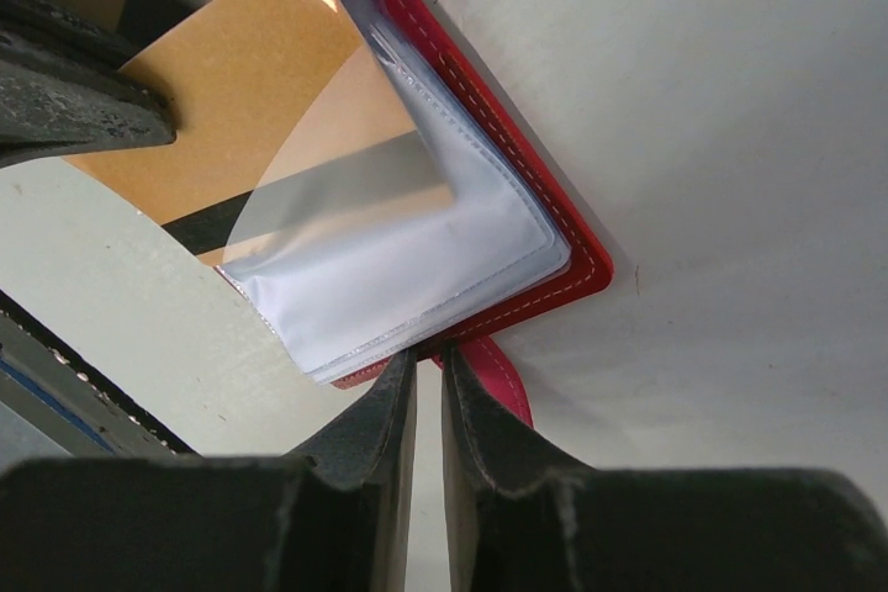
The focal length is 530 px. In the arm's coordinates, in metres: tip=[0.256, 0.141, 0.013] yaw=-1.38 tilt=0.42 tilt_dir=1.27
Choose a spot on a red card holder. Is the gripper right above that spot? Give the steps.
Red card holder: pixel (586, 276)
Going straight down, the gripper lands at: (432, 346)
Gap right in the picture: about 0.037 m
Gap up in the picture: about 0.038 m
Picture right, in the arm's axes = (cos(yaw), sin(yaw)) = (cos(-1.38), sin(-1.38)) = (0.190, -0.982)
Picture up, in the arm's axes = (-sin(yaw), cos(yaw)) = (0.982, 0.190)
Move = gap right * picture right + gap up * picture up = 0.037 * (0.190, -0.982) + 0.038 * (0.982, 0.190) = (0.044, -0.029) m
Goal = tip + move = (0.256, 0.141) + (0.044, -0.029) = (0.300, 0.112) m
Distance to move = sqrt(0.044^2 + (-0.029)^2) = 0.053 m
Lined up (within 0.02 m)? 0.053 >= 0.02, so no
